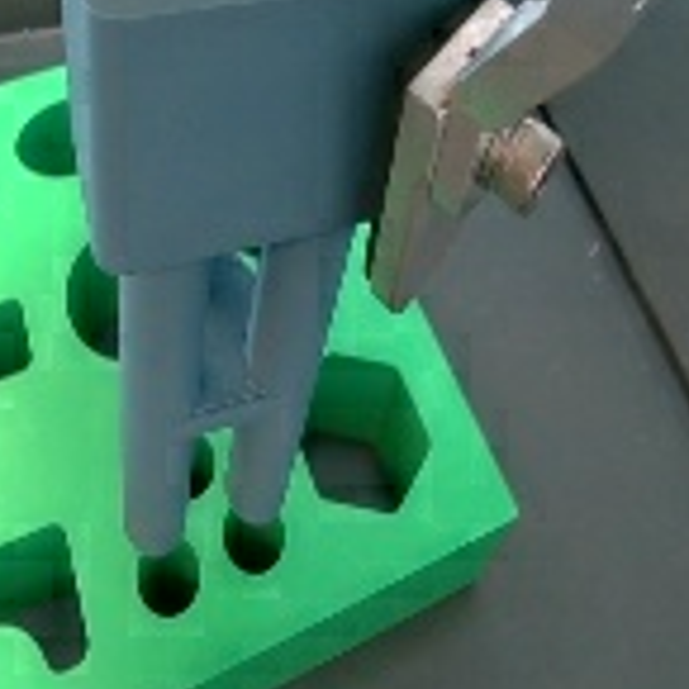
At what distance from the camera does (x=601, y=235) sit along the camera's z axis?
0.422 metres

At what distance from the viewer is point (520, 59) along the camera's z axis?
0.103 m

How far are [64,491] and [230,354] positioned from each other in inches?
4.05

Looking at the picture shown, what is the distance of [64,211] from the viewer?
0.307 meters

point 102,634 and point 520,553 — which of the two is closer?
point 102,634

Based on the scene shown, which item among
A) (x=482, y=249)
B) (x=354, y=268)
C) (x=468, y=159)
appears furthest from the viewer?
(x=482, y=249)

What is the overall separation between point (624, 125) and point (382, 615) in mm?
250

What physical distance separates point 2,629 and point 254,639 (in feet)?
0.271

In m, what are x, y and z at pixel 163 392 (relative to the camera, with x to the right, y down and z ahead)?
(-0.042, 0.008, 0.171)

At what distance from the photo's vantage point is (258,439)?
0.202m

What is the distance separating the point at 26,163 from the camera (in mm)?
331

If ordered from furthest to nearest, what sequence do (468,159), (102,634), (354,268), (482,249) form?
(482,249), (354,268), (102,634), (468,159)

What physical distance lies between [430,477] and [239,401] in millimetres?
117

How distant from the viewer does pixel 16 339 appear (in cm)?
29.8

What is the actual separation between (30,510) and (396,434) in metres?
0.148

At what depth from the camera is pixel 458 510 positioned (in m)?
0.283

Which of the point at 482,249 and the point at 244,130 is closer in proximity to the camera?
the point at 244,130

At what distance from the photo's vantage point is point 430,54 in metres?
0.123

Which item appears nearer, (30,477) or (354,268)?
(30,477)

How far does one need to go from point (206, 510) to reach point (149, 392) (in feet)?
0.332

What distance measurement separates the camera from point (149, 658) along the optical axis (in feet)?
0.790

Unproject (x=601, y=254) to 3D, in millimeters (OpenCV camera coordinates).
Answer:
(134, -37, 416)

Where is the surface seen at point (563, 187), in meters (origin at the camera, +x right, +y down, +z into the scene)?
(0.121, -0.067, 0.434)
